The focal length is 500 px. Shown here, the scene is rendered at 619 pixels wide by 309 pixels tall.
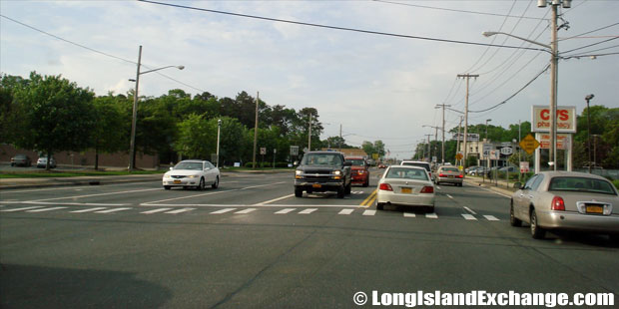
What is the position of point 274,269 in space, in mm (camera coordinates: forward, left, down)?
(6941, 497, 1616)

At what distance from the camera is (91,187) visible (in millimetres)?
24500

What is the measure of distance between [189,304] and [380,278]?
8.40 feet

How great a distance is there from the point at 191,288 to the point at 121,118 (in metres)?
40.2

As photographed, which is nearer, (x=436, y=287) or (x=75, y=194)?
(x=436, y=287)

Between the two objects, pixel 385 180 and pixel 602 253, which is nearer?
pixel 602 253

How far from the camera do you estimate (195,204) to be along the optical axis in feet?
55.4

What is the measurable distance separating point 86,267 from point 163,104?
47.6 meters

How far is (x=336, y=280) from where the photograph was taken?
20.9 feet

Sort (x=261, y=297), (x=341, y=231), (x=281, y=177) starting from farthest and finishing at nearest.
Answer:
(x=281, y=177), (x=341, y=231), (x=261, y=297)

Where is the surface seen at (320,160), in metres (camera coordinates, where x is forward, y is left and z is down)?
(21.19, -0.49, 0.28)

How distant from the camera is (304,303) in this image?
535cm

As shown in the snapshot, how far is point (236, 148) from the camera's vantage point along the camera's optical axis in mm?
66188

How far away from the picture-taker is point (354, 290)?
5906mm

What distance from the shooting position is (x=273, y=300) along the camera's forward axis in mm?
5445

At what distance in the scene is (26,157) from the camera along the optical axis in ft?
172

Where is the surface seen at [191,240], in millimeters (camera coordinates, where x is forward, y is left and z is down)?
(9320, 2226, 1625)

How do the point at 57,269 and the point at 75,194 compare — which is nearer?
the point at 57,269

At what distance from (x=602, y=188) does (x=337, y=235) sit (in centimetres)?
557

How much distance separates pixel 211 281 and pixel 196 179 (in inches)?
723

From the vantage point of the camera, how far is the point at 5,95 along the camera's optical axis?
28.4m

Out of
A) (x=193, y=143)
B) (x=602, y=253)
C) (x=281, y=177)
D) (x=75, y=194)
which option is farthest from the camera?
(x=193, y=143)

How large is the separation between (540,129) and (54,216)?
1529 inches
